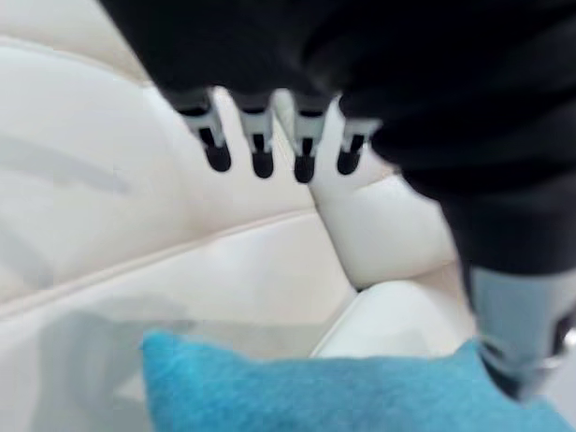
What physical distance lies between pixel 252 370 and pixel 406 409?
0.082m

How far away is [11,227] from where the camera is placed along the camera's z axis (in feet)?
0.684

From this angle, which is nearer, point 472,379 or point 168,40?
point 168,40

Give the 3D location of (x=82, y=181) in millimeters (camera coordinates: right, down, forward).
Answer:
(-180, -30, 257)

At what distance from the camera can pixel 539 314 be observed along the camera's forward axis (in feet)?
0.192

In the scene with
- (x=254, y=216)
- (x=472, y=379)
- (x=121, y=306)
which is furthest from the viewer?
(x=254, y=216)

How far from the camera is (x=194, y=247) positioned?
0.331 meters

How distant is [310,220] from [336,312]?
0.166 meters

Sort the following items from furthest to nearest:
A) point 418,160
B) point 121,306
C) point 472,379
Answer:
point 121,306 → point 472,379 → point 418,160

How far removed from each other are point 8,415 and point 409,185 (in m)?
0.248

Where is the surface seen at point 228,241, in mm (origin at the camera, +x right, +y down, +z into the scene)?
(-78, 34, 374)

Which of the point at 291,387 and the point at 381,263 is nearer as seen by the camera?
the point at 291,387

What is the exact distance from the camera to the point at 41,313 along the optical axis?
206mm

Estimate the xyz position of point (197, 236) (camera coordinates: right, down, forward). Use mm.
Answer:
(-108, 24, 343)

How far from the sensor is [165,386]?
0.159m

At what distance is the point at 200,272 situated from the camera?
32.1 centimetres

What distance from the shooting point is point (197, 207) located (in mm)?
357

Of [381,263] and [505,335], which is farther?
[381,263]

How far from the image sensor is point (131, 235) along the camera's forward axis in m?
0.278

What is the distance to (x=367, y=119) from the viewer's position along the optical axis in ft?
0.209

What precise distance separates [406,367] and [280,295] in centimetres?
25.9

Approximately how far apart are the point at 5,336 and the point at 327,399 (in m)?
0.209

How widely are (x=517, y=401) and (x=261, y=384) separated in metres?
0.116
